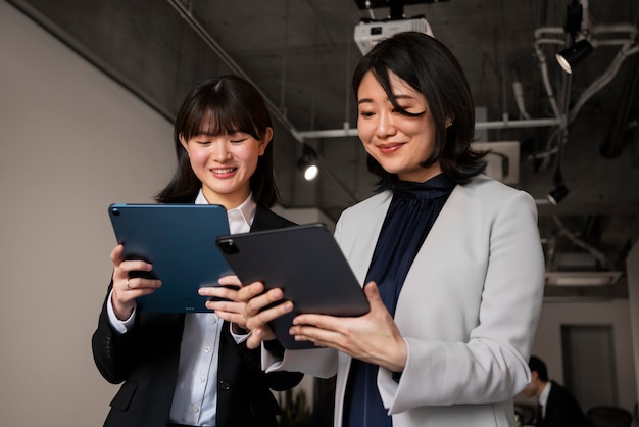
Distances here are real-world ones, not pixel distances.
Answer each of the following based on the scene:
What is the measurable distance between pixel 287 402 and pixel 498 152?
156 inches

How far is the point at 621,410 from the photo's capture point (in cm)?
943

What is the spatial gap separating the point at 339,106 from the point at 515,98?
2.07 meters

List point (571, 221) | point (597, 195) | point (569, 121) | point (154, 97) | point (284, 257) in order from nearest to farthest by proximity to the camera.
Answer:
point (284, 257)
point (154, 97)
point (569, 121)
point (597, 195)
point (571, 221)

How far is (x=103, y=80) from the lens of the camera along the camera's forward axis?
4.74 meters

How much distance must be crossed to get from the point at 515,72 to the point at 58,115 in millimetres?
4380

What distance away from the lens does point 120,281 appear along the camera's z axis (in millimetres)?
1465

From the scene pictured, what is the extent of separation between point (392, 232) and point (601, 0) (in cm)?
509

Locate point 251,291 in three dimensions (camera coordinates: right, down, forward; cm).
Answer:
(-12, 13, 113)

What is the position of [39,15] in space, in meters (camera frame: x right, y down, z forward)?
(-1.67, -1.18, 3.99)

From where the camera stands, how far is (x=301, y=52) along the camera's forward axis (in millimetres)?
6762

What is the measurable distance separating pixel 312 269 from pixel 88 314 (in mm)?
3828

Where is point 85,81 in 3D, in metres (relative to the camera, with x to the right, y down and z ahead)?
(-1.58, -0.89, 4.52)

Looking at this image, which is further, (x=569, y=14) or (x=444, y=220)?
(x=569, y=14)

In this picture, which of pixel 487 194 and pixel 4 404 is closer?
pixel 487 194

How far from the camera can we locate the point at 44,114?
411cm

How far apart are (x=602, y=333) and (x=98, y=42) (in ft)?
44.2

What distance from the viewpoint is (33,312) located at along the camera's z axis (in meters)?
4.00

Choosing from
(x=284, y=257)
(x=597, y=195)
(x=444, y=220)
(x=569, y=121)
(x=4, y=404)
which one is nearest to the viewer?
(x=284, y=257)

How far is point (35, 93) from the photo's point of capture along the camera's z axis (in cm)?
404

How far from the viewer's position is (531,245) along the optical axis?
120 centimetres

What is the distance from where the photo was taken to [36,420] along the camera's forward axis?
3.98 metres

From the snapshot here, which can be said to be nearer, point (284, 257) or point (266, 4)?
point (284, 257)
